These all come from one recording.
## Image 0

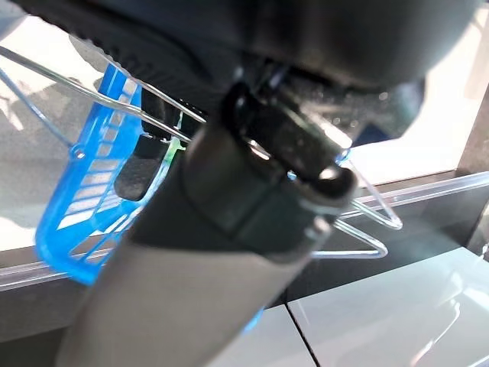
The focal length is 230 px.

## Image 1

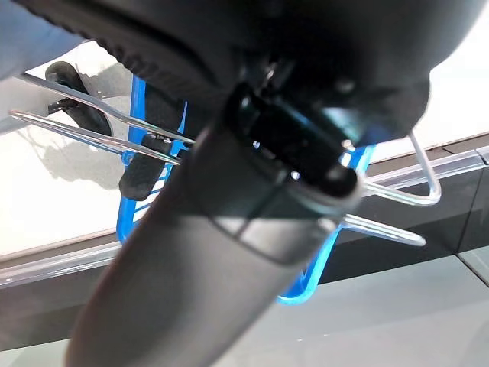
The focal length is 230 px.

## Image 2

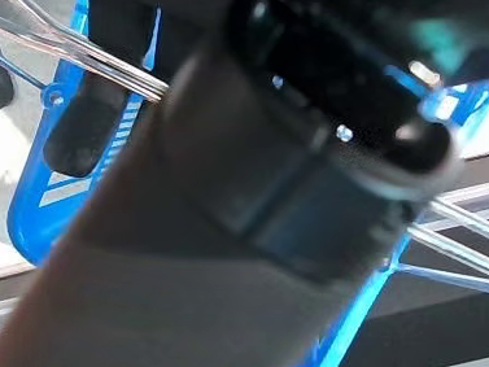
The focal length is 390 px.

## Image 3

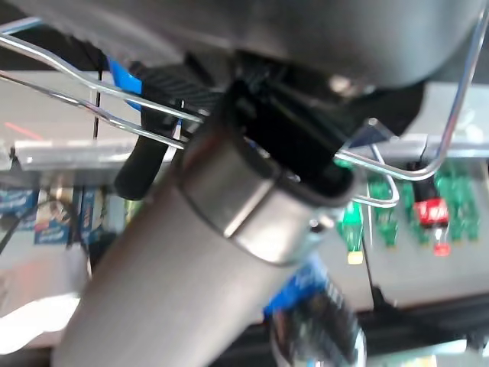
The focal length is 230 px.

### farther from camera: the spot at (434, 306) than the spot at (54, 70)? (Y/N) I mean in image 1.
Y

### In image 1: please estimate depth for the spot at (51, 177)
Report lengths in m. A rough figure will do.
0.57 m

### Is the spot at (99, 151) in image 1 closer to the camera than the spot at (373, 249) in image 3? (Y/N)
Y

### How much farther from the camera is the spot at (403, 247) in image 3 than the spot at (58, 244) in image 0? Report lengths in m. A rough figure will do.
0.45 m

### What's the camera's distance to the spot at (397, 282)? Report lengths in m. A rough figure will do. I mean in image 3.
0.66 m

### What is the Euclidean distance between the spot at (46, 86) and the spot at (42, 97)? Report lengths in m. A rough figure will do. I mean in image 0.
0.02 m

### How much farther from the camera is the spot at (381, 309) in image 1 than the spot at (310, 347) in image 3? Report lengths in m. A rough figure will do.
0.43 m

